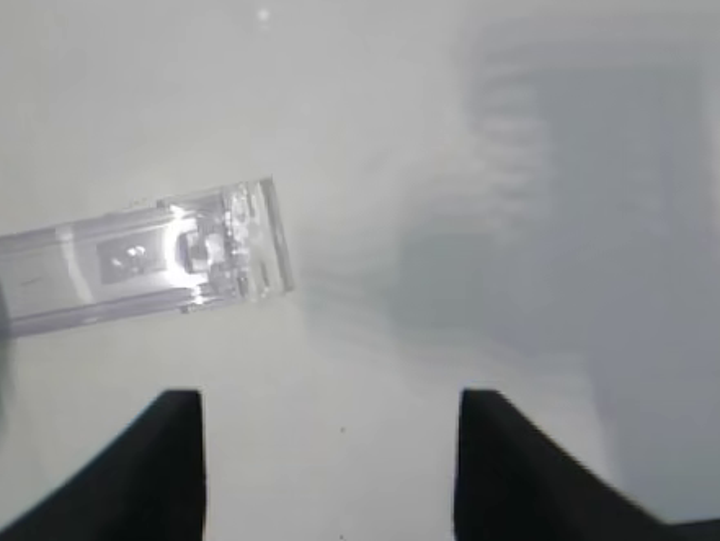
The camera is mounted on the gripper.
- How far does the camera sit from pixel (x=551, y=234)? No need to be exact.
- approximately 0.26 m
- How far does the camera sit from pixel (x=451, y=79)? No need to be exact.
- approximately 0.25 m
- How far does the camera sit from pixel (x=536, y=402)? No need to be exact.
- approximately 0.27 m
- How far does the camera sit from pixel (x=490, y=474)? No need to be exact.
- approximately 0.10 m
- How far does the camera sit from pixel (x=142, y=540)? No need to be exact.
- approximately 0.09 m
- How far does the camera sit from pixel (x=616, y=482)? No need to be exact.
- approximately 0.27 m
